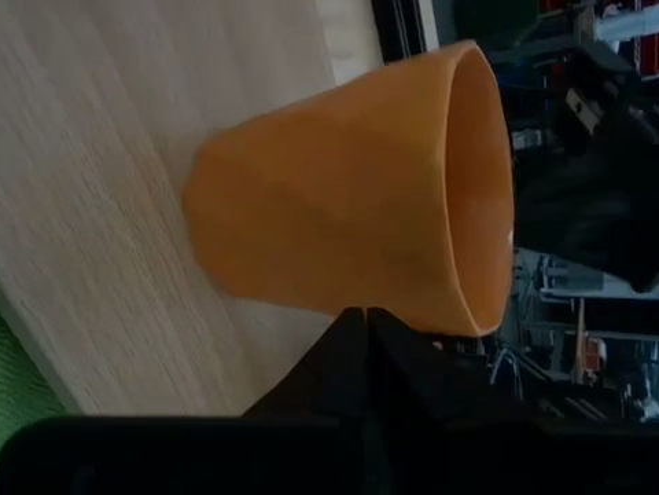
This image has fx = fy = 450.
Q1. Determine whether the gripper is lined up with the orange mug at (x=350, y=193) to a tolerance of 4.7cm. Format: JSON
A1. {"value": true}

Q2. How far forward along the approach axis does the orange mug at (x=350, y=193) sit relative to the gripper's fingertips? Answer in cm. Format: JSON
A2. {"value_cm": 2.7}

